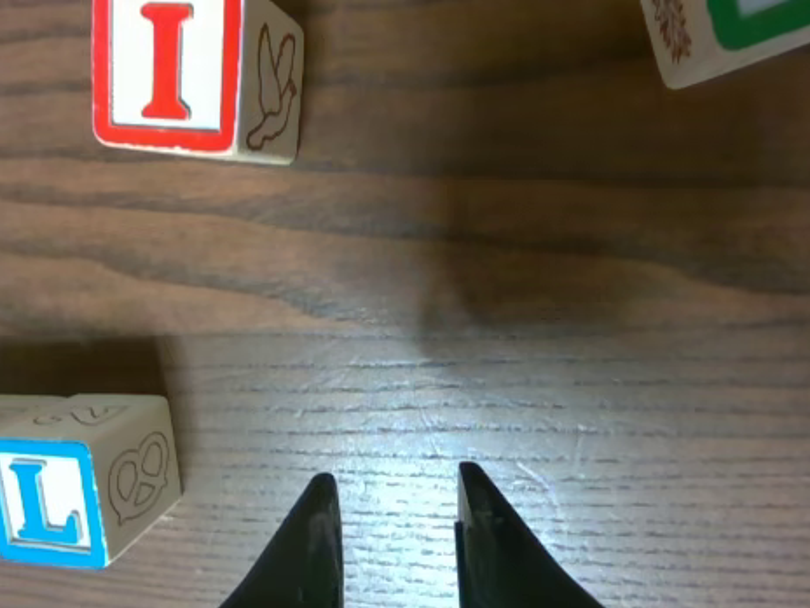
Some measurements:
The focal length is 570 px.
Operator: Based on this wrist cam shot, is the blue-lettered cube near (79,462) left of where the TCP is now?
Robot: yes
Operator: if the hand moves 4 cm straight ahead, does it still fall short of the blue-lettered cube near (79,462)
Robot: no
